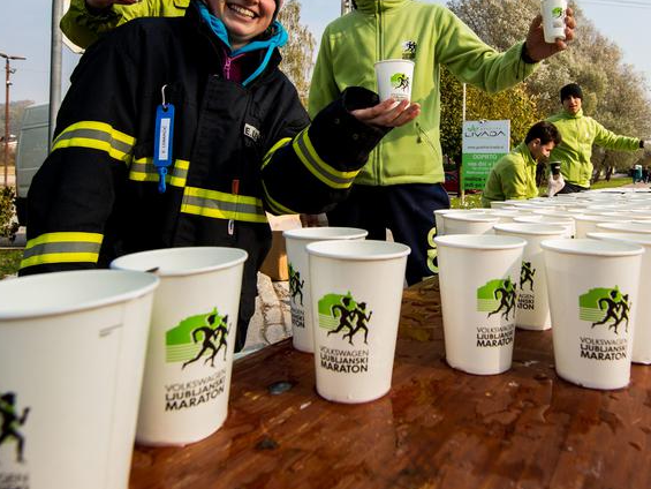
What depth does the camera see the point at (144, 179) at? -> Approximately 41.3 in
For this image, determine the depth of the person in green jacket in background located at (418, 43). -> Approximately 65.8 in
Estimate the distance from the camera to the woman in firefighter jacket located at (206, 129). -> Approximately 42.7 in
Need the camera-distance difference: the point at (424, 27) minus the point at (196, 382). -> Approximately 40.9 in
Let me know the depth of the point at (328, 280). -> Approximately 29.4 in
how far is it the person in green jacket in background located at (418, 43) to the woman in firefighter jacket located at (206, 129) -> Approximately 29.3 in
